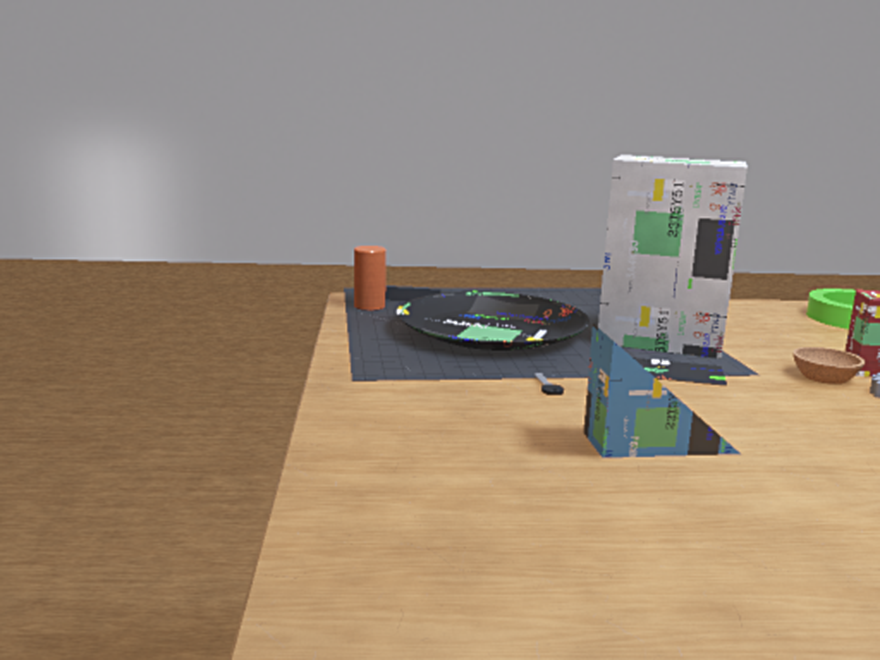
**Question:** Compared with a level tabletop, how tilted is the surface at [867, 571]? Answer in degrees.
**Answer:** 0

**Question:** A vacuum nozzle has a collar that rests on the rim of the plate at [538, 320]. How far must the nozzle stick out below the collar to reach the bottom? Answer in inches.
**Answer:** 0.6

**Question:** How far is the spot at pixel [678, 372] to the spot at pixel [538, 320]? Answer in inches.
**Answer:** 7.1

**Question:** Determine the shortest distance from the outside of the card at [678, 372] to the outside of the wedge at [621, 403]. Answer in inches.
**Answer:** 4.1

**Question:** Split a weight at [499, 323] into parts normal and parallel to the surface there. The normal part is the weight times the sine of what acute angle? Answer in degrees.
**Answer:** 90

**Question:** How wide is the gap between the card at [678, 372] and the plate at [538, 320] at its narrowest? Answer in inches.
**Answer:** 1.9

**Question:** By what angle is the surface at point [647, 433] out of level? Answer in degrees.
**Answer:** 90

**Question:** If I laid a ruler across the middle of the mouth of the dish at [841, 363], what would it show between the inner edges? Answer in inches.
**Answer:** 2.1

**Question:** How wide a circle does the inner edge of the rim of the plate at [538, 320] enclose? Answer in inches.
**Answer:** 7.4

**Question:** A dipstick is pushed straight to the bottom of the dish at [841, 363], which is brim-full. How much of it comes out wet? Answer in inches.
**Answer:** 0.6

